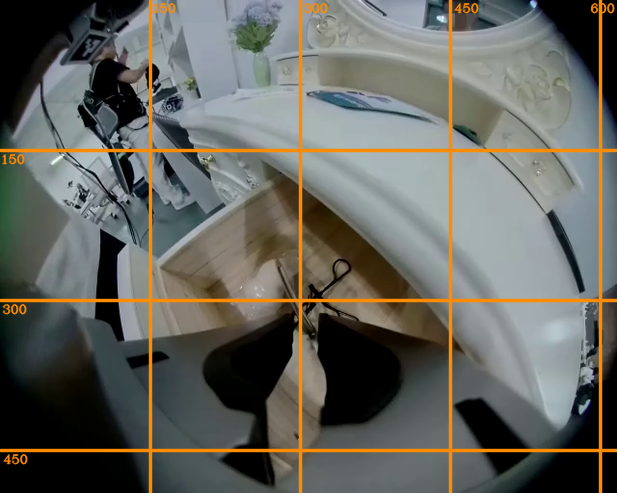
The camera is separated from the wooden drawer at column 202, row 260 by 0.126 m.
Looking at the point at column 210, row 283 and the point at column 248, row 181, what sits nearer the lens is the point at column 210, row 283.
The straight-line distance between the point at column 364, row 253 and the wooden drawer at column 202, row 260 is 0.181 m.
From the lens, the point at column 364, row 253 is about 0.174 m away.
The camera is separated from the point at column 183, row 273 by 0.115 m.
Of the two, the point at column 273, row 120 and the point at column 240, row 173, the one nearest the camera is the point at column 273, row 120.
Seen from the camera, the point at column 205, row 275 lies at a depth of 0.141 m.
